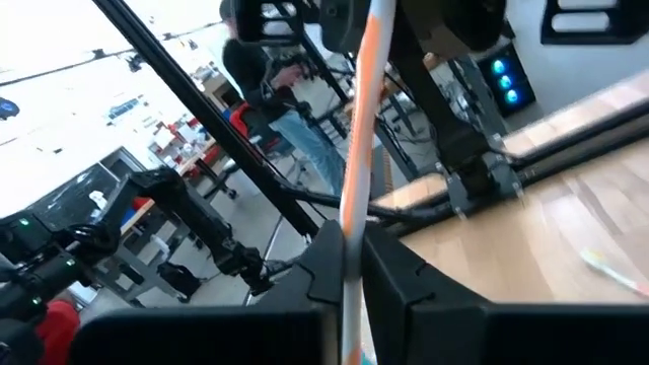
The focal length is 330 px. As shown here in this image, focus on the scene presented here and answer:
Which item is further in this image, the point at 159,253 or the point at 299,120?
the point at 159,253

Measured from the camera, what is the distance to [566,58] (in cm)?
240.4

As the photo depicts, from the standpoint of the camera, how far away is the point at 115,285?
3.42m

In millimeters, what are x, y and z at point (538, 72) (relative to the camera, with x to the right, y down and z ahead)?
(1649, -819, 2494)

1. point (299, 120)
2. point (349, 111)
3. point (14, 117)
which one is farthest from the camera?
point (14, 117)

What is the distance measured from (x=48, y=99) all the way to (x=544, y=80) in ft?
16.81

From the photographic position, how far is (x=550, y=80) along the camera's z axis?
2313 millimetres

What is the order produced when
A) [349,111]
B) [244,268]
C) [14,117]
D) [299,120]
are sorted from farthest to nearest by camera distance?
[14,117], [299,120], [349,111], [244,268]

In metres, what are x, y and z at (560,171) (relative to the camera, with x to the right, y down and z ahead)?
(0.412, -0.014, 0.567)

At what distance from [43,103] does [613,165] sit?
512.3 centimetres

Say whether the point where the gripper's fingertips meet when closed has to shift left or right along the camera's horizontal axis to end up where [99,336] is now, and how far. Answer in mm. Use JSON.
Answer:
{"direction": "left", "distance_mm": 34}

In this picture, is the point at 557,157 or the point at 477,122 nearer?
the point at 557,157

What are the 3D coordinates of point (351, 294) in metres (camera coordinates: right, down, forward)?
(0.008, 0.033, 0.094)

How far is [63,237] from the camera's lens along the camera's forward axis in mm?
656

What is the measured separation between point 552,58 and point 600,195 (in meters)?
2.64

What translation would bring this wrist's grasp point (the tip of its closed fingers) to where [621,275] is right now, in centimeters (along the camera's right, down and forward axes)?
(34.5, 9.6, 28.1)

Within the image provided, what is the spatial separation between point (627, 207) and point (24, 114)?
16.700ft

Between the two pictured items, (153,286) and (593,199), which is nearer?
(593,199)

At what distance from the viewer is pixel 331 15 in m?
0.15

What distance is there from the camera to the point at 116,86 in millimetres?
4432

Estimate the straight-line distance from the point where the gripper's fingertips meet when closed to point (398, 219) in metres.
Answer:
0.59

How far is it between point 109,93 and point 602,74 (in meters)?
5.17

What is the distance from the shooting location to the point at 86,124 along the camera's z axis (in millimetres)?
4144

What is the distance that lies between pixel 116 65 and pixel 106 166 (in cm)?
142.7

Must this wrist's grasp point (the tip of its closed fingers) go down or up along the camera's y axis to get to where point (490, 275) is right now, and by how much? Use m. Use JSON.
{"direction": "down", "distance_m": 0.128}

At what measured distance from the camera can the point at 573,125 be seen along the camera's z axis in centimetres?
63.2

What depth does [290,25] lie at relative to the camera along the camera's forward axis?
0.18m
